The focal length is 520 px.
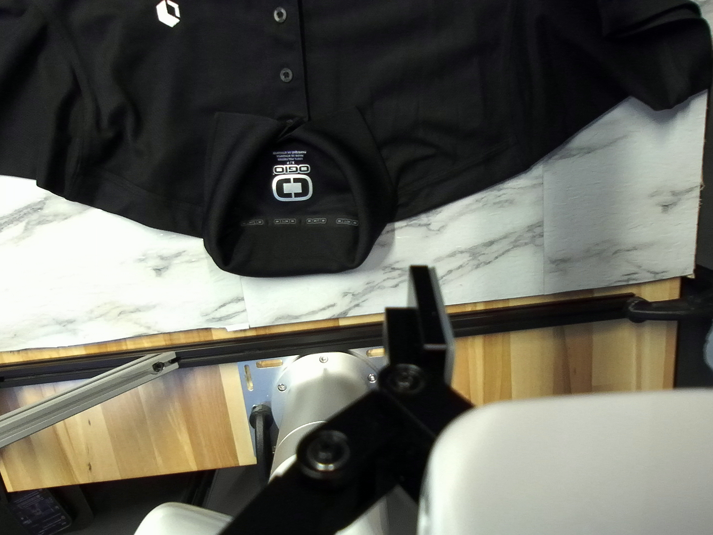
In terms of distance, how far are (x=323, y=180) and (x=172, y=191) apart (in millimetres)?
142

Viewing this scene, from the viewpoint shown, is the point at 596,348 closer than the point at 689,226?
No

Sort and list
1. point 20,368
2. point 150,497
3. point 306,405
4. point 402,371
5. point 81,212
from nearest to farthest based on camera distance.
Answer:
point 402,371, point 306,405, point 81,212, point 20,368, point 150,497

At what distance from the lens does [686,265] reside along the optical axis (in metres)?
0.530

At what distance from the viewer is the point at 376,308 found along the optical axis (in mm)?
538

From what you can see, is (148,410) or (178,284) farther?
(148,410)

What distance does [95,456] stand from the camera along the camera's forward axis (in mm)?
590

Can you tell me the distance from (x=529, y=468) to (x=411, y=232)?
17.88 inches

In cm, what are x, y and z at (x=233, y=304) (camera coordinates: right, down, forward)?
(-12.5, 3.8, 53.3)

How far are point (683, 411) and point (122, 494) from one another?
0.964 metres

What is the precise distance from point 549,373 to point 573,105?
0.277m

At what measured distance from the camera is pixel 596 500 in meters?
0.062

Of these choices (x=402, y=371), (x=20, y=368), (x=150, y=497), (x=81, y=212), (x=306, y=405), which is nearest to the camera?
(x=402, y=371)

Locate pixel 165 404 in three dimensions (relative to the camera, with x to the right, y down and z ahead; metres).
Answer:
(-0.207, 0.149, 0.571)

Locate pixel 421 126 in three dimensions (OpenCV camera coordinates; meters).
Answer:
(0.060, -0.130, 0.482)

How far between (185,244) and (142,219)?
0.045 m

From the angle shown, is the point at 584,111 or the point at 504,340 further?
the point at 504,340

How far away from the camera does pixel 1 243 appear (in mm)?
511

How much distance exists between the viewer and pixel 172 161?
1.582 ft

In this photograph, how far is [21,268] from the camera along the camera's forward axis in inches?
20.42

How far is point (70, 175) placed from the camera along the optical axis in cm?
48.3

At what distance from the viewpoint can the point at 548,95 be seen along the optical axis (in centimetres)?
47.6

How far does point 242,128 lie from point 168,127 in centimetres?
6.8
